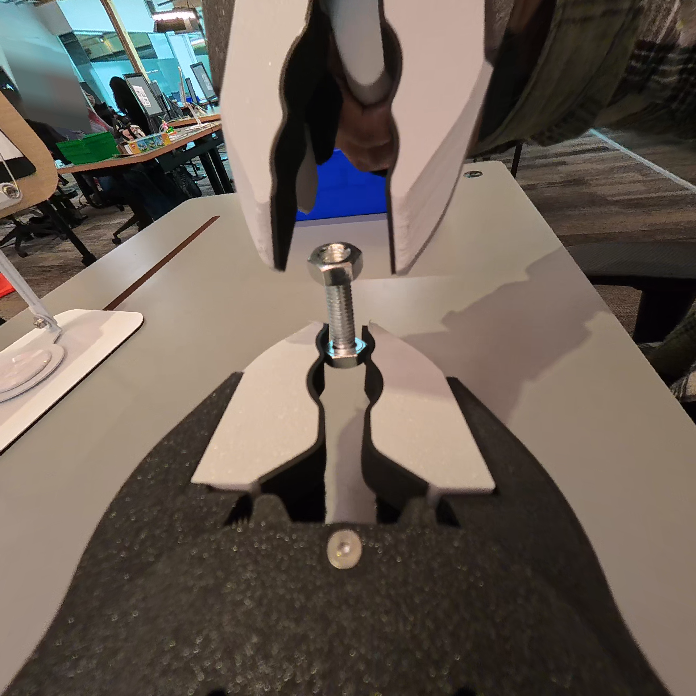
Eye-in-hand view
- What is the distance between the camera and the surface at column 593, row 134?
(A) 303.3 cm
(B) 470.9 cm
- (A) 303.3 cm
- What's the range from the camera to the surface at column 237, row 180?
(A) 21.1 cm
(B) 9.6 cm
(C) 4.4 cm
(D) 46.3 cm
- (B) 9.6 cm
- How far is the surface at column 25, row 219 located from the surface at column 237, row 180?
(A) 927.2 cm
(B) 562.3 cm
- (B) 562.3 cm
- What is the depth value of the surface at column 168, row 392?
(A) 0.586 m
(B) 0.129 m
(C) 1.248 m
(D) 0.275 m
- (D) 0.275 m
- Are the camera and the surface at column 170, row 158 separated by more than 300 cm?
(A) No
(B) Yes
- (A) No
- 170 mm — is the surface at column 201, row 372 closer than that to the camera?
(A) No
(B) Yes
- (A) No
